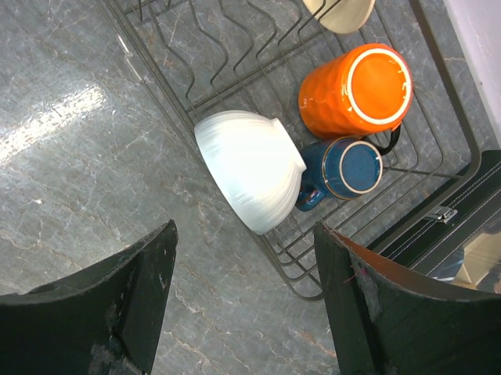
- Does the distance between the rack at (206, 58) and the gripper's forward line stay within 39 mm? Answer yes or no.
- No.
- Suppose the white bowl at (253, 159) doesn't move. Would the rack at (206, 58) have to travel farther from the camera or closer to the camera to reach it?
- Closer.
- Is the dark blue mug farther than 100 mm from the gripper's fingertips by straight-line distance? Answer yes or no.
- Yes.
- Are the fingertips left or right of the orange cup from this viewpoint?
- Left.
